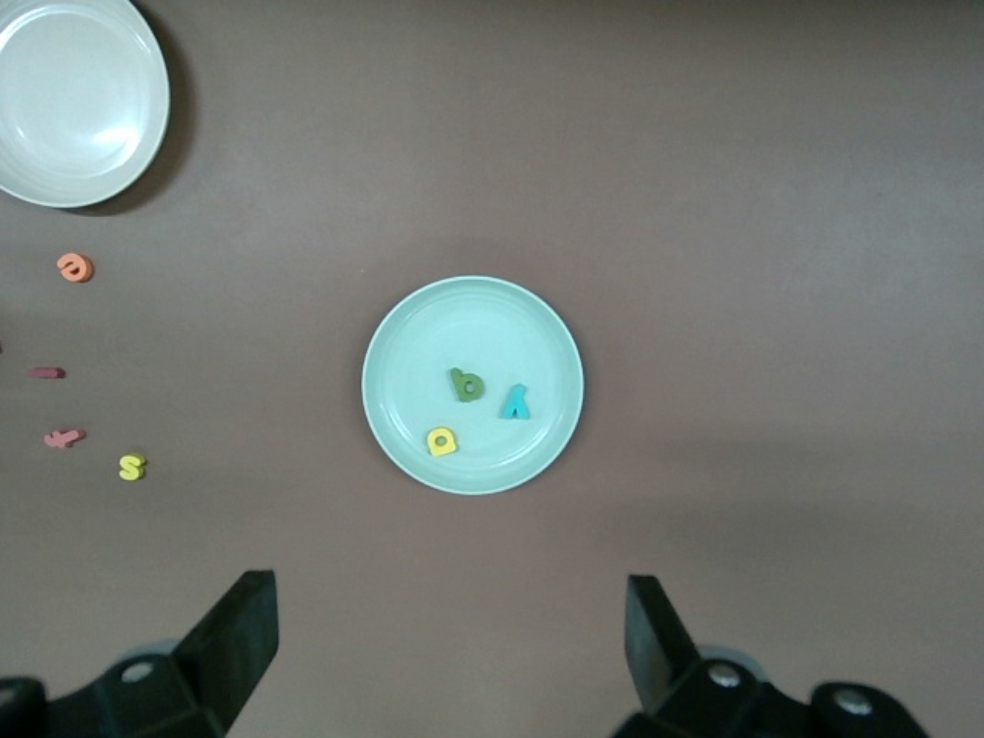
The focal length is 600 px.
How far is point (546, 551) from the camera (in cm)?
58.0
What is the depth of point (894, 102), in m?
0.52
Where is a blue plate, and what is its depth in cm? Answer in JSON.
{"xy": [483, 326], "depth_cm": 54.7}
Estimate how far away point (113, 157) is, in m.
0.53
